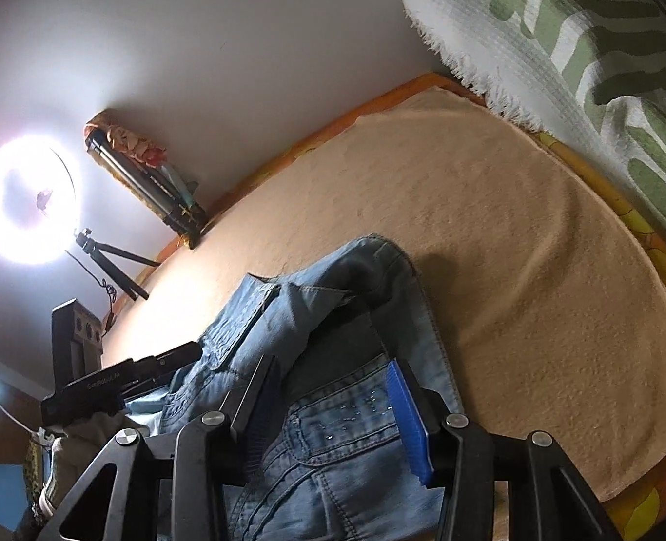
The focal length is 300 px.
Question: Please give distance of the folded tripod at (150,184) from the pants at (336,438).
Answer: about 50.3 centimetres

Question: Need depth of the pants at (336,438) from the camera.
Answer: about 16.7 centimetres

Question: Which is at a greater distance from the camera, the folded tripod at (150,184) or point (537,216)?
Answer: the folded tripod at (150,184)

